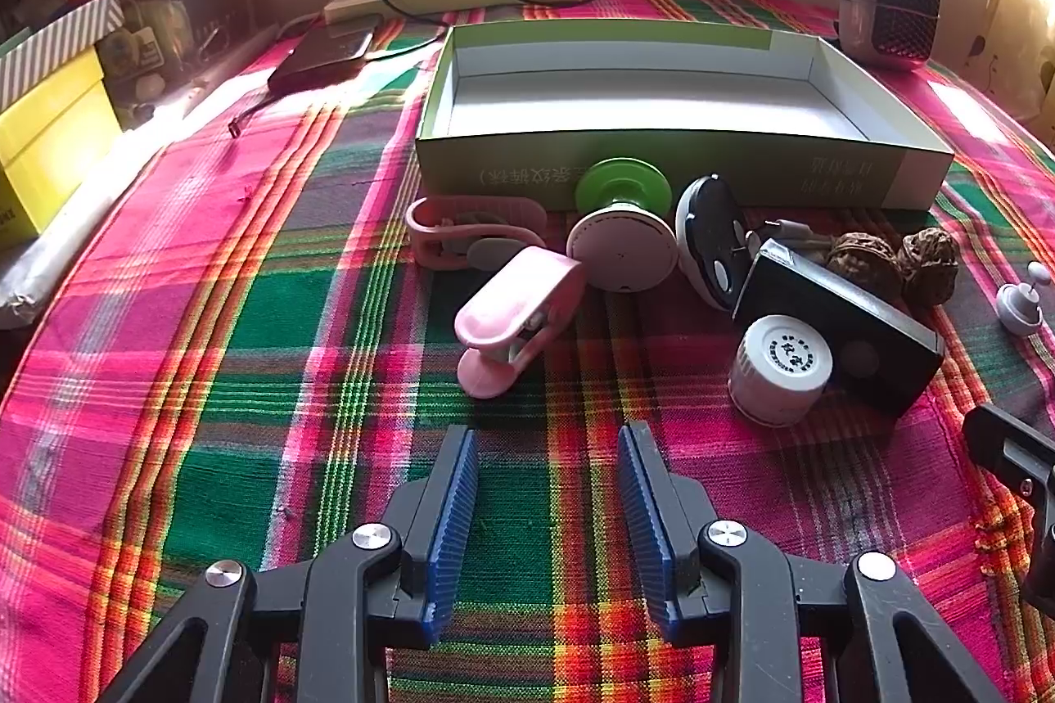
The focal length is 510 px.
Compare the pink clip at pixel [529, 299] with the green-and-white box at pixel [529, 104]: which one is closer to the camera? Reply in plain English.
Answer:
The pink clip is closer.
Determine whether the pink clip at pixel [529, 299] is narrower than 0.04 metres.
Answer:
Yes
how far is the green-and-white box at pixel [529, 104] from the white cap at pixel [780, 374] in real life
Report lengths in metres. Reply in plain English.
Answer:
I get 0.197 metres.
